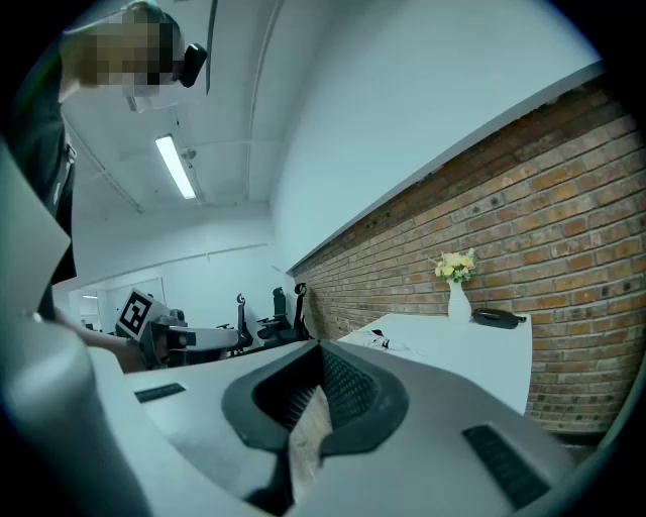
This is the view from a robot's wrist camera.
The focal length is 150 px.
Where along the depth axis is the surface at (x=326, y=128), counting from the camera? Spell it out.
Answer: Ninety-six centimetres
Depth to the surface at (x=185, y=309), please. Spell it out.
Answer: Two hundred ten centimetres
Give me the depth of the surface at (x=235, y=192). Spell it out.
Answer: Two hundred sixty-two centimetres
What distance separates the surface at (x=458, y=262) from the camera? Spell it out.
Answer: Forty-eight centimetres
